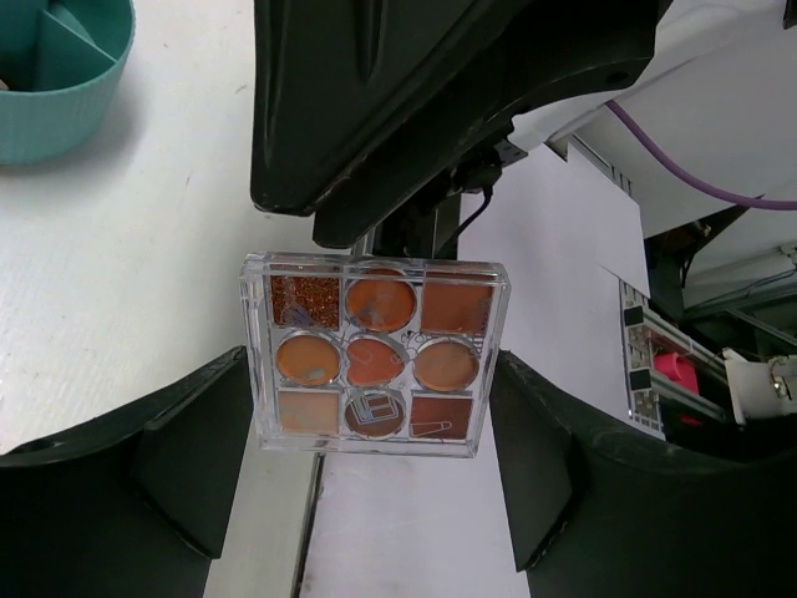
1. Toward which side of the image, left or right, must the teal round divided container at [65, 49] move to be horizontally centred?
right
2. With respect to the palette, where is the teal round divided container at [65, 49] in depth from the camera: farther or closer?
farther
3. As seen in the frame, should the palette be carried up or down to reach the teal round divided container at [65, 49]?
up
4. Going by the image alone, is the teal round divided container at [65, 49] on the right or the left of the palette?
left
